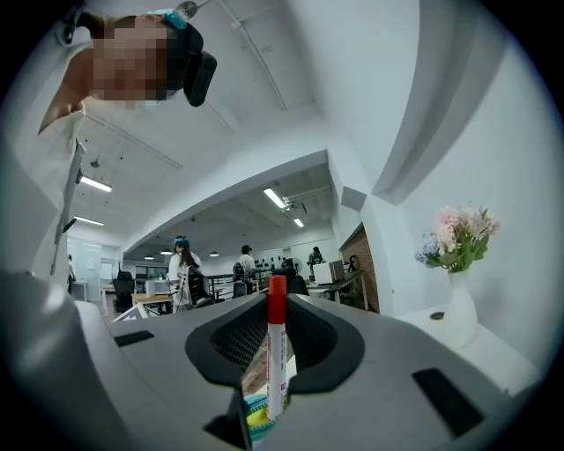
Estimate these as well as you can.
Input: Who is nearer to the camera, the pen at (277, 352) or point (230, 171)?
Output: pen at (277, 352)
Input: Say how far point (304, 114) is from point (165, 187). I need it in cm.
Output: 339.6
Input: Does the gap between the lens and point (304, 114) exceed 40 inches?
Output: Yes
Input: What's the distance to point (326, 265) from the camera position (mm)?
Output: 1591
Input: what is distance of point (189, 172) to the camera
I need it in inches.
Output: 88.1
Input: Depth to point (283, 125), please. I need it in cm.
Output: 150.9
